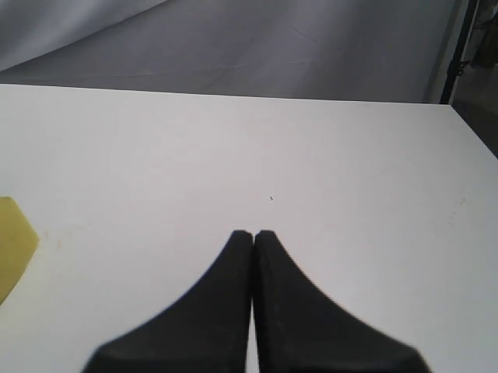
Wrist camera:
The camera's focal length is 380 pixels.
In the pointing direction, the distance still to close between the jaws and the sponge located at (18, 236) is 17.2 cm.
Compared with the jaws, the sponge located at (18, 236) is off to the left.
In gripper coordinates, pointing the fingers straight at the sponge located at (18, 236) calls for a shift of 18.3 cm to the left and 8.3 cm down.
